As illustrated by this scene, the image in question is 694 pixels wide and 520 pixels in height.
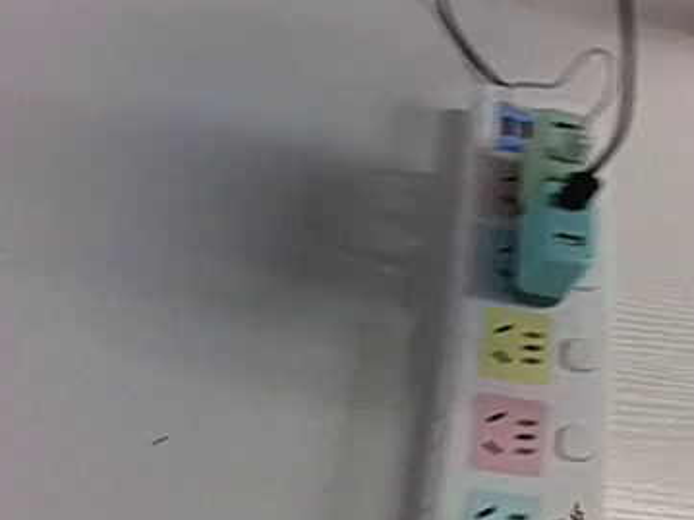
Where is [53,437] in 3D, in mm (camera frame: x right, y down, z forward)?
(-137, 84, 281)

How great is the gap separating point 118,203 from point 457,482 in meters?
0.224

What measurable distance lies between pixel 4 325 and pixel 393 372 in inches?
7.74

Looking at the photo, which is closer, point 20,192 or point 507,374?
point 507,374

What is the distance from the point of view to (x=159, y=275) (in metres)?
0.324

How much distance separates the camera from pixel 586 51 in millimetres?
427

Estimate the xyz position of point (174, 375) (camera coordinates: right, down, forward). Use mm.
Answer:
(-81, 55, 301)

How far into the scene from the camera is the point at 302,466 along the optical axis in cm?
28.7

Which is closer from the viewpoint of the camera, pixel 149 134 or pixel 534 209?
pixel 534 209

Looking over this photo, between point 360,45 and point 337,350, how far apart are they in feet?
0.674

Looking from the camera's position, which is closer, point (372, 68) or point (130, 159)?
point (130, 159)

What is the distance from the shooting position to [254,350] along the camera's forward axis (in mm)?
310

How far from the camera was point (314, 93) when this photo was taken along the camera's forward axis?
386 millimetres

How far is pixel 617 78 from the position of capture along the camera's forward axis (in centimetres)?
41.8

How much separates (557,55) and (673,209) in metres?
0.134

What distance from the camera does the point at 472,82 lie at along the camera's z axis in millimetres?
401

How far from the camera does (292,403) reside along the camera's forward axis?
0.301 m

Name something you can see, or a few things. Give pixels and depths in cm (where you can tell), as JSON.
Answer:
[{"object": "green plug", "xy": [567, 142], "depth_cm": 28.5}, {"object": "teal plug", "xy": [557, 252], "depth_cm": 26.5}, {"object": "thin black cable", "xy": [580, 192]}]
